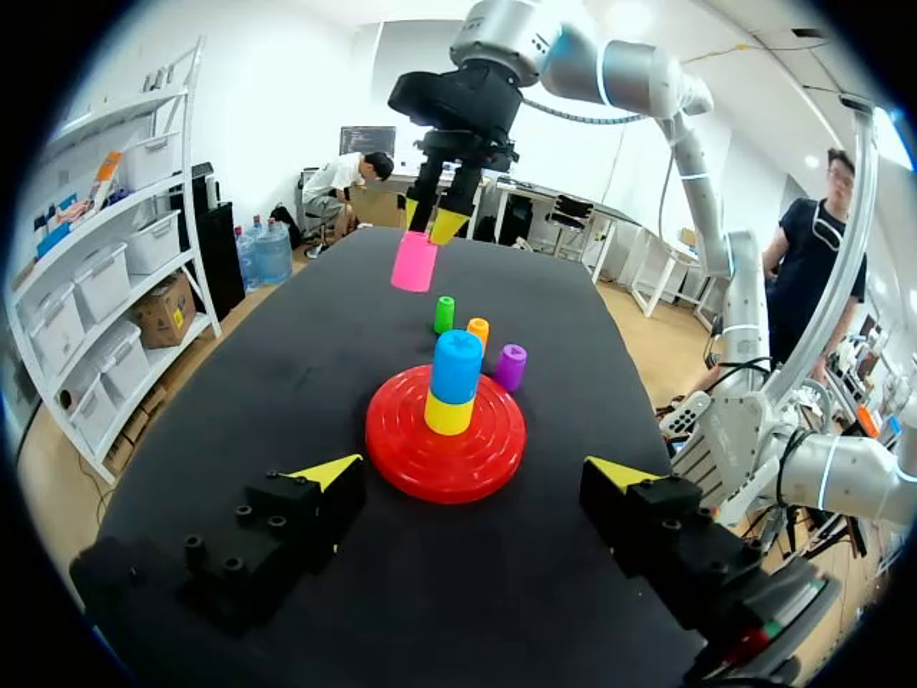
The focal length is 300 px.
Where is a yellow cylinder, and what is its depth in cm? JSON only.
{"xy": [447, 419], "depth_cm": 27.9}
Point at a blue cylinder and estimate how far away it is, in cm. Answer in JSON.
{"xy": [460, 351], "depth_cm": 24.1}
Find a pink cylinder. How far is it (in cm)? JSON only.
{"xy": [416, 258], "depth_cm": 28.3}
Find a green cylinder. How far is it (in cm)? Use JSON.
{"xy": [444, 318], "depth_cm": 45.0}
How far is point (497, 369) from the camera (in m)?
0.38
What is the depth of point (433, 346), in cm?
44.2
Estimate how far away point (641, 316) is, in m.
2.38
